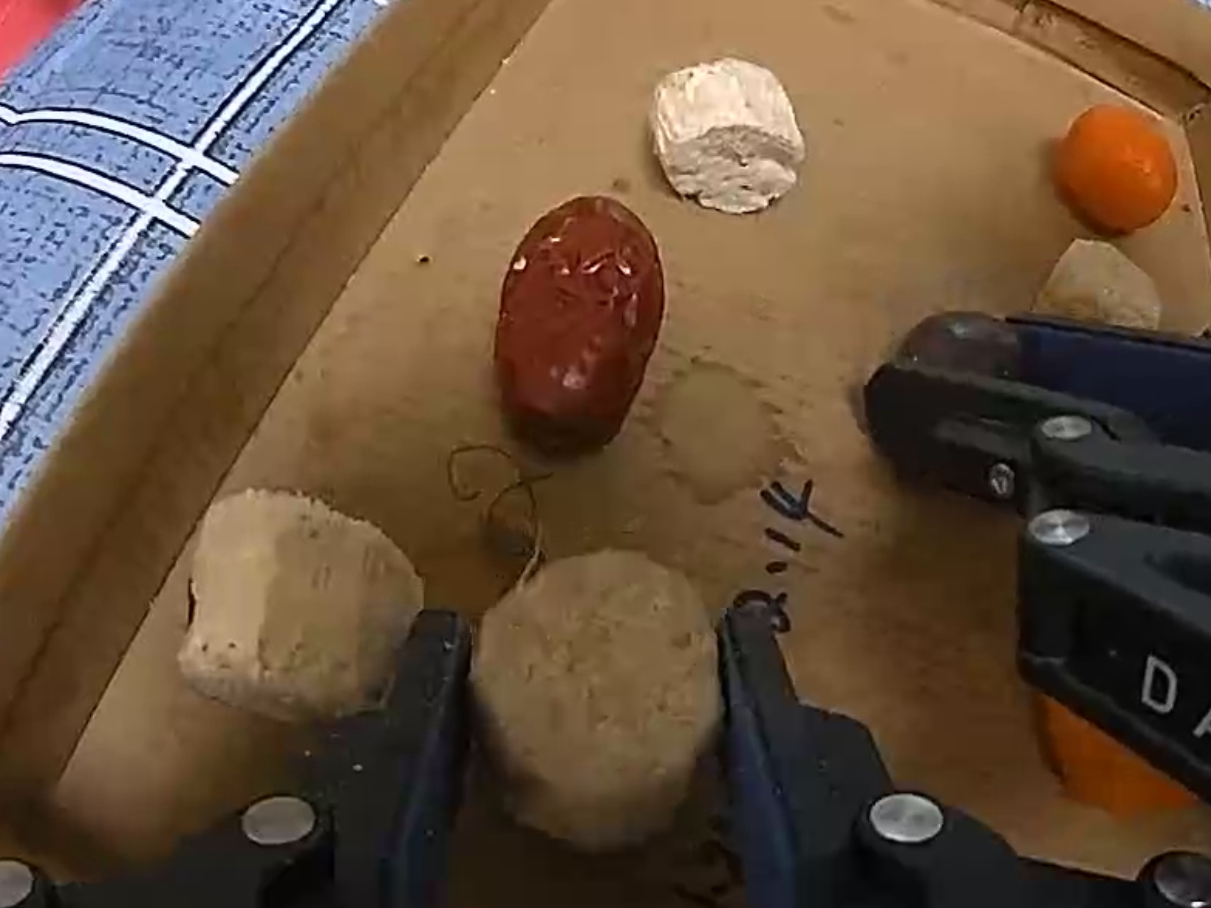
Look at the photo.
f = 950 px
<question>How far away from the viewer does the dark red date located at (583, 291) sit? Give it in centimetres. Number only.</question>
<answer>14.5</answer>
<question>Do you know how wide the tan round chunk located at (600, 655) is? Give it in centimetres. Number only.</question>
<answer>2.7</answer>
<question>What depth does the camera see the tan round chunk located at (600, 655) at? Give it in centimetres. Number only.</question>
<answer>10.5</answer>
